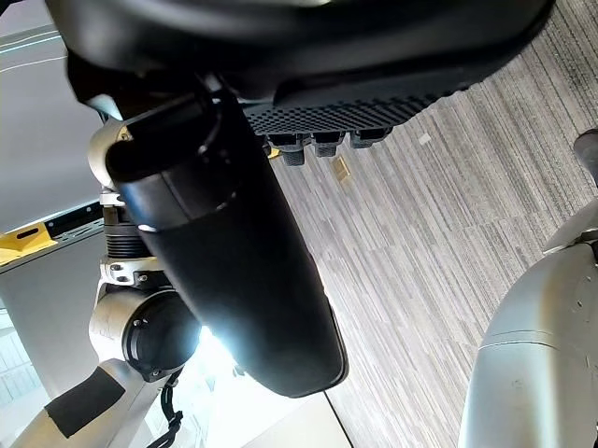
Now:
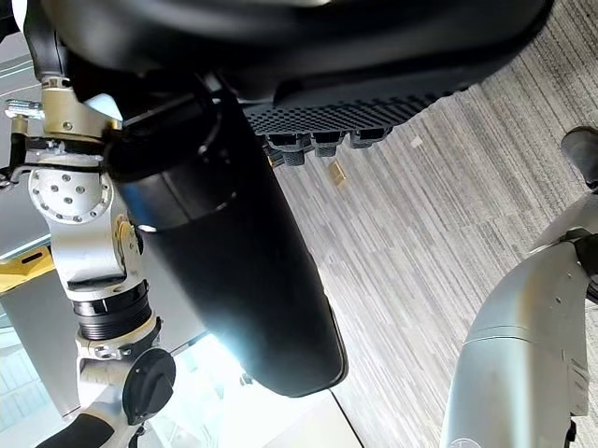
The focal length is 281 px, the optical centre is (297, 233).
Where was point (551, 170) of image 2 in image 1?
[561, 172]
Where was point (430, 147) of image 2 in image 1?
[438, 144]
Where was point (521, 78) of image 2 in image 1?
[537, 77]
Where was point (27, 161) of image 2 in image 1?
moved
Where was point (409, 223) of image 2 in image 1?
[412, 222]
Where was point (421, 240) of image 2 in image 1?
[423, 239]
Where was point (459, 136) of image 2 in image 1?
[468, 134]
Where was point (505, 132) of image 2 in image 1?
[516, 131]
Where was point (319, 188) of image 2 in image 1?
[321, 183]
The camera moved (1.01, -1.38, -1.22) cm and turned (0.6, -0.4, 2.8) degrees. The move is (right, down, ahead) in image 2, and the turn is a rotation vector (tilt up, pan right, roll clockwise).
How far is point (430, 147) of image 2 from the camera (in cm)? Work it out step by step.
Match in image 1: (438, 144)
Lens distortion: small
With the camera's turn undone = (438, 144) rotated by (-0.6, 0.4, -2.8) degrees = (436, 140)
Parallax in y = 140 − 147 = -7 px, too small to triangulate
Estimated depth ≈ 82.0 cm
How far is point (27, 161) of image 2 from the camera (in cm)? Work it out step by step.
Match in image 1: it moved, so can't triangulate
Estimated depth ≈ 21.8 cm
